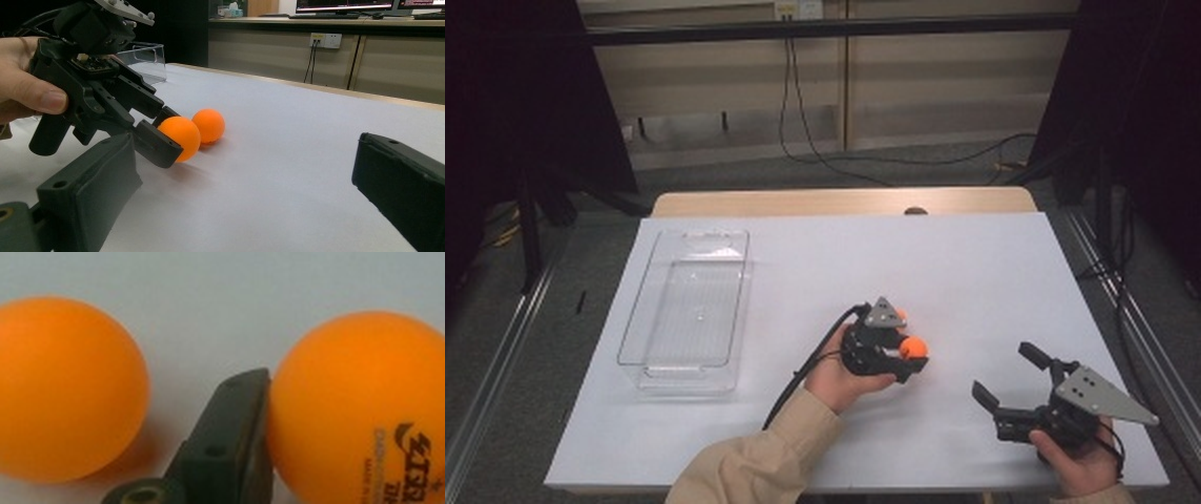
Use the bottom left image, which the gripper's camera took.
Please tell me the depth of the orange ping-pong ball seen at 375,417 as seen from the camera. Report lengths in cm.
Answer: 6.7cm
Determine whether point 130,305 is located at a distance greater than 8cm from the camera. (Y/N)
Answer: Y
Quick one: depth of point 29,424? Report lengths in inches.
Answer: 4.2in
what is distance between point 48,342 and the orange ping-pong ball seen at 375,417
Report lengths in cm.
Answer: 6.7cm
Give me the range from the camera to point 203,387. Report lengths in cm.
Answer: 14.6cm
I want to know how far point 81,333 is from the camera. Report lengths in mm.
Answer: 109mm
